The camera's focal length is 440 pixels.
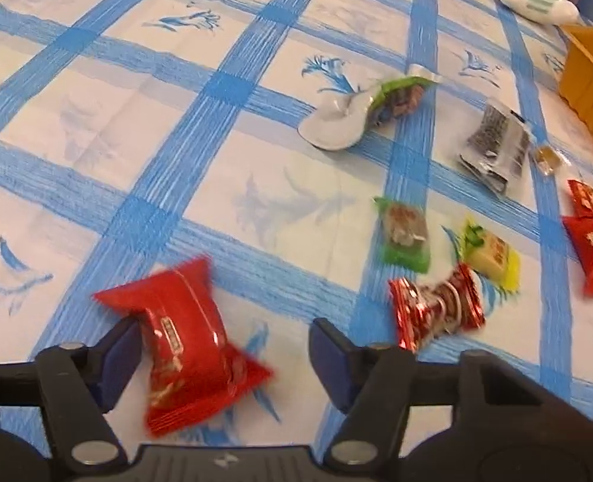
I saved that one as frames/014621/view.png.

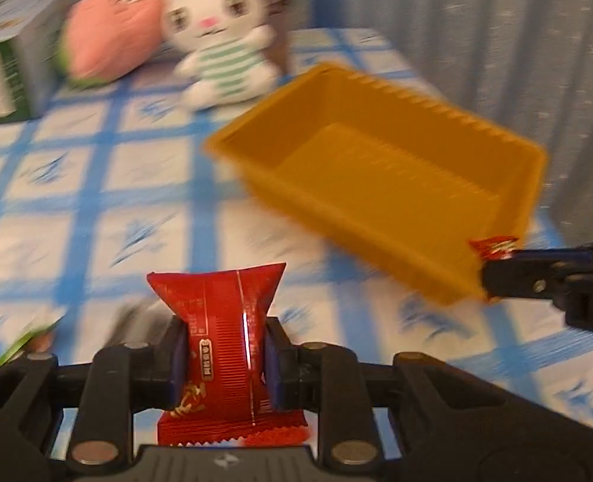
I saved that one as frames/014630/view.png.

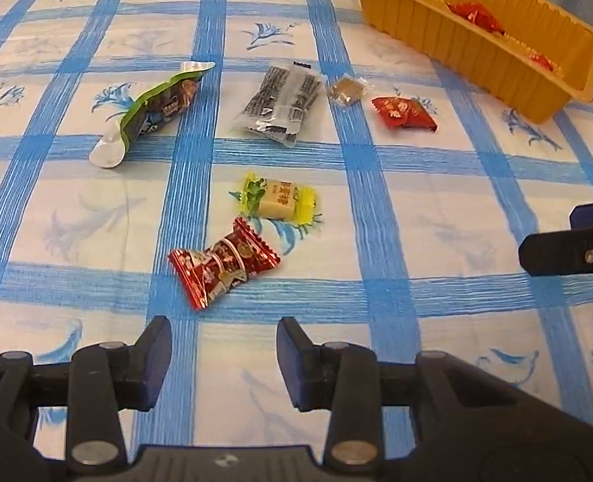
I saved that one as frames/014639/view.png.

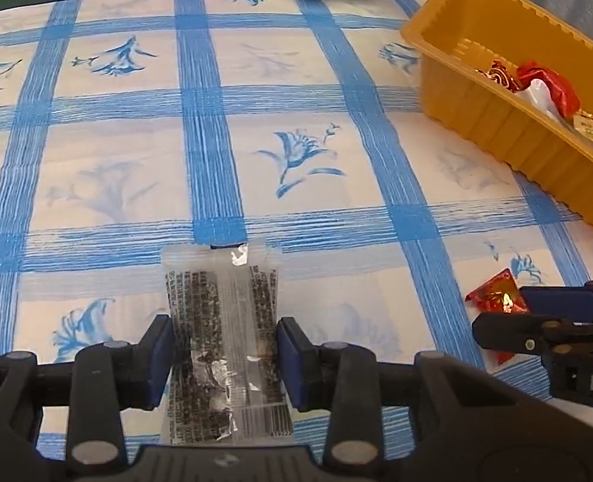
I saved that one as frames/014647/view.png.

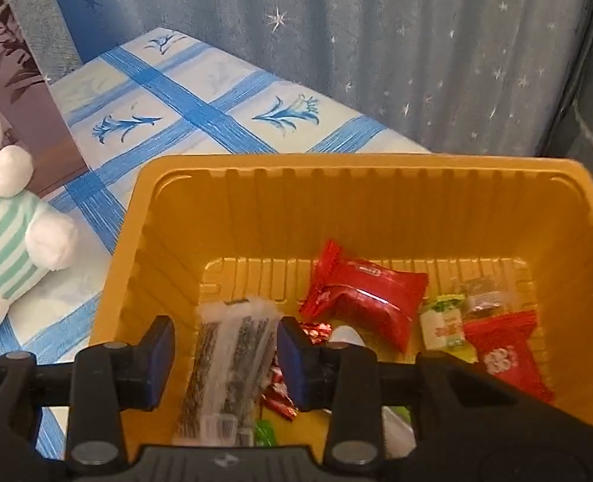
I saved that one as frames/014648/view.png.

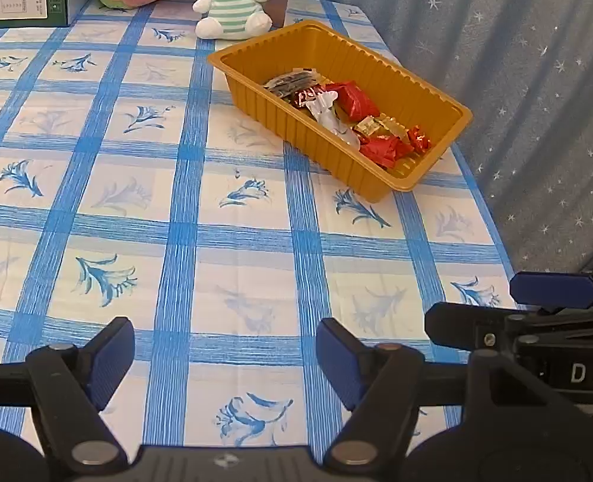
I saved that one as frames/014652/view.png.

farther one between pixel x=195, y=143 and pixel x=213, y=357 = pixel x=195, y=143
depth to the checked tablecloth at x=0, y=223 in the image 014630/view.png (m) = 0.386
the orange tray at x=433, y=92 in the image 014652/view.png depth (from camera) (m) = 0.539
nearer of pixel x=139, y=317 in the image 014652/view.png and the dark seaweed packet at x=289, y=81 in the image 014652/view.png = pixel x=139, y=317 in the image 014652/view.png
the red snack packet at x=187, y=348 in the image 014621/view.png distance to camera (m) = 0.150
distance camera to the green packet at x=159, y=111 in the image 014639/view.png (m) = 0.287
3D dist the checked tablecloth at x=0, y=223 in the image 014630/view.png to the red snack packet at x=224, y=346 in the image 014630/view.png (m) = 0.382
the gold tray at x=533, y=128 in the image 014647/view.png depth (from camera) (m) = 0.255
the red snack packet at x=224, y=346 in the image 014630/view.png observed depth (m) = 0.134
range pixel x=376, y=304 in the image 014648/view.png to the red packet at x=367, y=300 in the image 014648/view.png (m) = 0.006
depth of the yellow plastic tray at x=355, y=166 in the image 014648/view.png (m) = 0.238
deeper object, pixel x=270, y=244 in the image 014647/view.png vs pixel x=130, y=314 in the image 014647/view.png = pixel x=270, y=244 in the image 014647/view.png
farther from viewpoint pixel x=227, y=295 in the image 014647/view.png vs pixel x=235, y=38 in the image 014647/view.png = pixel x=235, y=38 in the image 014647/view.png
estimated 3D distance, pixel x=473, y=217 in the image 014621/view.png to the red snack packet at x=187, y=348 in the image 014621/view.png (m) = 0.190
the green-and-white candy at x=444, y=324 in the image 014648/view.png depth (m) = 0.236
